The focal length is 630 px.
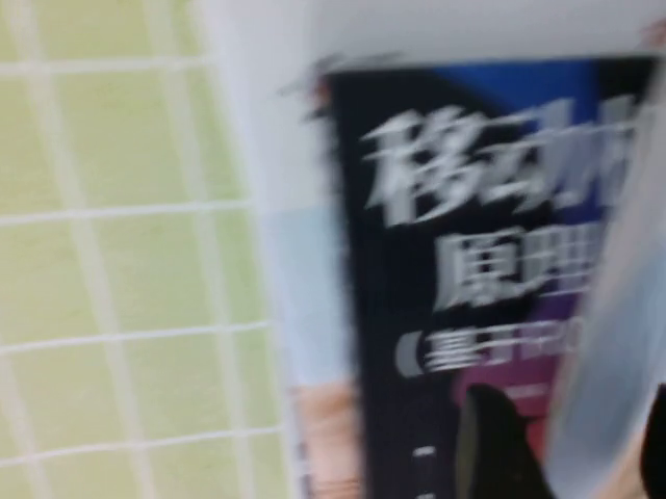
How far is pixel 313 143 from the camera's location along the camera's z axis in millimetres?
160

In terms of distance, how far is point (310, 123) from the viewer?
15.9cm

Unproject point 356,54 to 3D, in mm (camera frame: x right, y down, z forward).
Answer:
(8, -50, 155)

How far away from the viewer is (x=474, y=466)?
0.290ft

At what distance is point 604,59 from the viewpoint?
0.538 ft

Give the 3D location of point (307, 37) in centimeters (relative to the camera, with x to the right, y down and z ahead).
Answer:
(-0.4, -5.3, 15.2)

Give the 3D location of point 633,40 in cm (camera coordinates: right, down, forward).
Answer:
(8.0, -5.7, 16.5)

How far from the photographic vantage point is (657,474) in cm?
11.3

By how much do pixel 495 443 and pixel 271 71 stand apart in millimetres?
103

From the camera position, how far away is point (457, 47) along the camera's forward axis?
0.518 ft

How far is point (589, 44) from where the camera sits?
6.43 inches

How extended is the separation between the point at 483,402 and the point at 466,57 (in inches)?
3.64

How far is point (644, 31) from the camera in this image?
0.542ft

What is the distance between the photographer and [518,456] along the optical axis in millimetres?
89
